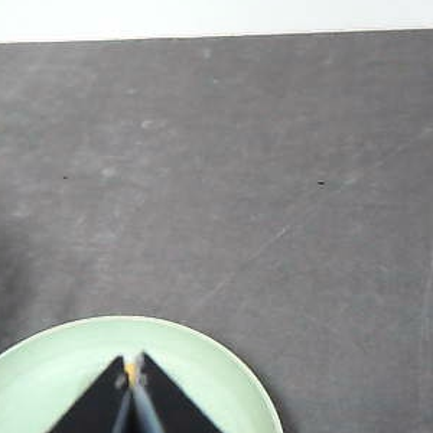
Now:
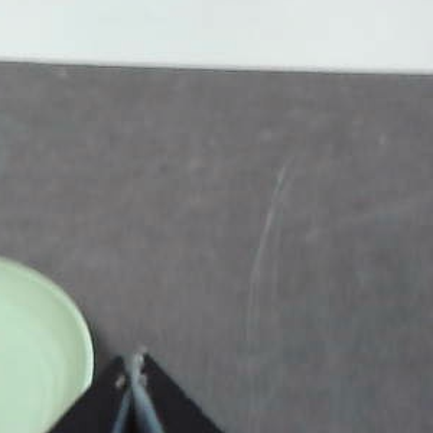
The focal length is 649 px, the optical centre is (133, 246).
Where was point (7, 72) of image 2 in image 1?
[152, 56]
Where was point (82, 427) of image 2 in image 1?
on the gripper
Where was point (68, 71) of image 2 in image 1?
[211, 48]
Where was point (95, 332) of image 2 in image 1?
[277, 398]
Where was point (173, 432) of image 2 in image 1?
on the gripper
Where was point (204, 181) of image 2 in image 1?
[364, 201]
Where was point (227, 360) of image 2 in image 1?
[401, 428]
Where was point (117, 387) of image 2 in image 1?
on the gripper
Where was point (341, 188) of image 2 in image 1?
out of view
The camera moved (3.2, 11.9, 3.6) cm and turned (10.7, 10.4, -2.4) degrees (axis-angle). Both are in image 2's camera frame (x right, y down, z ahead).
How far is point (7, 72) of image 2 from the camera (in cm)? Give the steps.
Same point in image 1: (152, 56)
Lens distortion: small
Without the rotation = (152, 56) rotated by (-10.7, -10.4, 2.4) degrees = (40, 180)
Shift in y = 180 - 72 = 108 px
Pixels from centre = 180 - 246 = -66 px
Depth = (focal length · move down - pixels from centre · move ahead) / shift = (649 · 11.9 - (-66) · 3.6) / 108 = (7723.1 - (-237.6)) / 108 = 7960.7 / 108 = 73.7 cm
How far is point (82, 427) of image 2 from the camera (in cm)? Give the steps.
Same point in image 1: it moves with the camera, so can't triangulate
Estimated depth ≈ 9.7 cm
